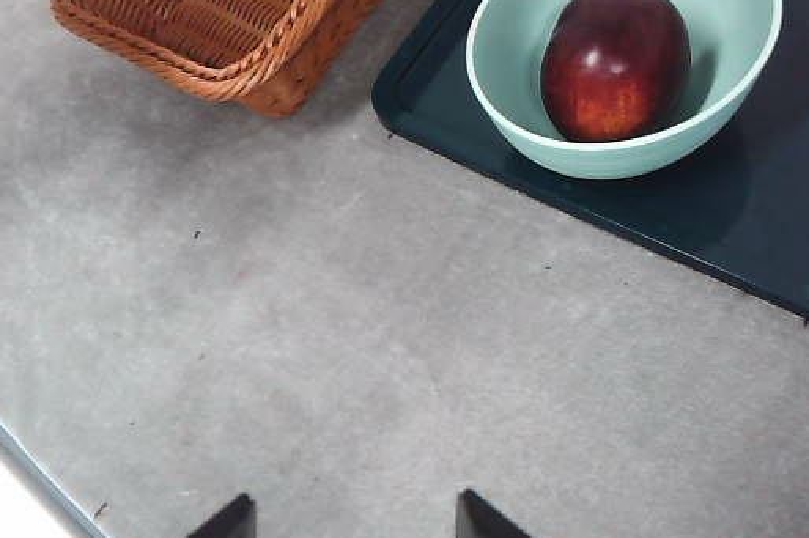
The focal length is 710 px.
Q1. Which direction, right or left, do you sweep the plum to get it closer to the gripper, as the camera sees it?
[A] left [B] right
A1. A

Q2. In an image editor, if I drag the gripper horizontally until it overlaps the plum, which direction, right or left, do I drag?
[A] left [B] right
A2. B

Q3. Suppose the dark tray located at (x=781, y=236) gets bumped leftward in the photo. Does that move it toward the centre?
[A] no [B] yes
A3. B

Q4. Would tapping the dark tray located at (x=781, y=236) from the right move it closer to the middle of the image?
[A] no [B] yes
A4. B

